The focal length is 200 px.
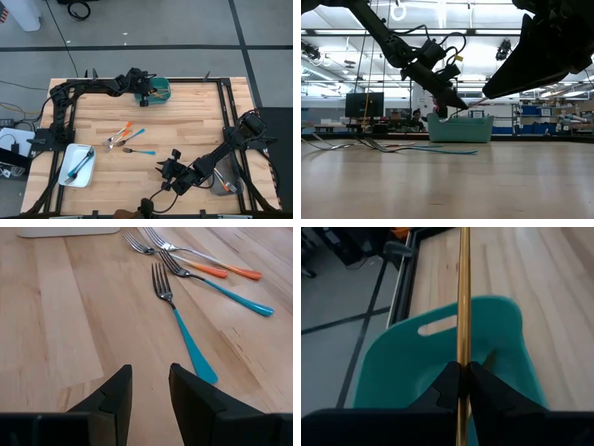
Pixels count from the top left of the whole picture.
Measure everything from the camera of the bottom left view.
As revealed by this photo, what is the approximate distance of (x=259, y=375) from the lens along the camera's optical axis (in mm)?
204

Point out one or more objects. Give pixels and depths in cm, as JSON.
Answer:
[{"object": "teal-handled fork", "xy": [180, 318], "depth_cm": 23.7}]

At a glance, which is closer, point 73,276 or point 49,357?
point 49,357

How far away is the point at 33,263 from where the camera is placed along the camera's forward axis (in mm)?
277

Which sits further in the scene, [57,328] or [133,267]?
[133,267]

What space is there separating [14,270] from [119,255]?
152 mm

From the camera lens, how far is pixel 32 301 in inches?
9.09

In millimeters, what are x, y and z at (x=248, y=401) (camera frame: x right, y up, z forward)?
(93, -60, 186)

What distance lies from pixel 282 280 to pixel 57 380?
34.9 cm

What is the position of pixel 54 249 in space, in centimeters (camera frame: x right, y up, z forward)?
(-14.6, 13.9, 30.5)

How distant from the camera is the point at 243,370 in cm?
20.6

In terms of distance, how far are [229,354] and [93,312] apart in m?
0.16

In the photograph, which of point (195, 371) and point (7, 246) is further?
point (7, 246)

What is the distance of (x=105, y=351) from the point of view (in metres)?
0.20

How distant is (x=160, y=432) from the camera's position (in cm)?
15.9

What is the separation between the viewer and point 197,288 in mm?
281

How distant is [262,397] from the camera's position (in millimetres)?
190

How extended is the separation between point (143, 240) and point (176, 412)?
32.8 cm
